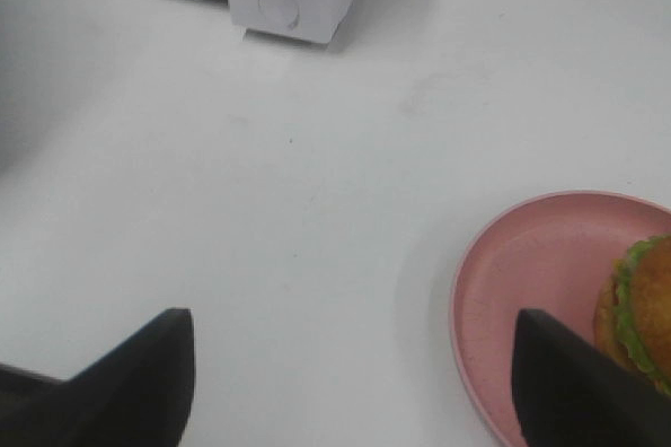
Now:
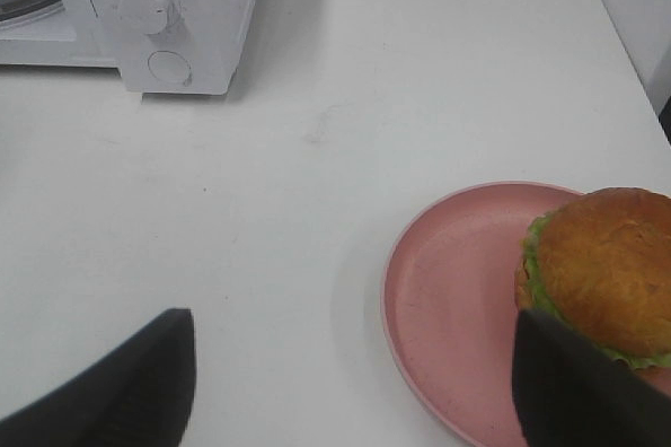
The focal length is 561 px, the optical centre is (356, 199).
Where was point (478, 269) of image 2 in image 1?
[559, 280]
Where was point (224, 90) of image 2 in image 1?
[328, 40]
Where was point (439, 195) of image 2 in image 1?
[530, 192]
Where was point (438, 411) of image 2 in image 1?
[489, 420]
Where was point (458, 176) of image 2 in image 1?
[555, 176]
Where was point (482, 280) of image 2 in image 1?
[560, 292]
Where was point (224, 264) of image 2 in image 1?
[298, 219]
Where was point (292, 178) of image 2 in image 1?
[380, 144]
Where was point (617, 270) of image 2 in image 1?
out of view
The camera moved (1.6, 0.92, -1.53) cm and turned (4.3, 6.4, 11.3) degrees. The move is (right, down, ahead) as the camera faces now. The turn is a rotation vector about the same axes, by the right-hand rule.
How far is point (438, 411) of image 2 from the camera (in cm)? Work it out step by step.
In image 1: (489, 420)
Lens distortion: small
Corrected for the turn = (489, 420) rotated by (-4.3, -6.4, -11.3) degrees = (472, 439)
Shift in x = 472 − 438 = 34 px
Pixels from centre = 472 − 356 = 116 px
Depth = (focal length × move right − pixels from centre × move ahead) ÷ shift = (561 × 1.6 − 116 × (-1.53)) ÷ 34 = (897.6 − (-177.48)) ÷ 34 = 1075.08 ÷ 34 = 31.6 cm
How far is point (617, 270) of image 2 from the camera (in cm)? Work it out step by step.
In image 1: out of view, so can't triangulate
Depth by eye ≈ 27.9 cm
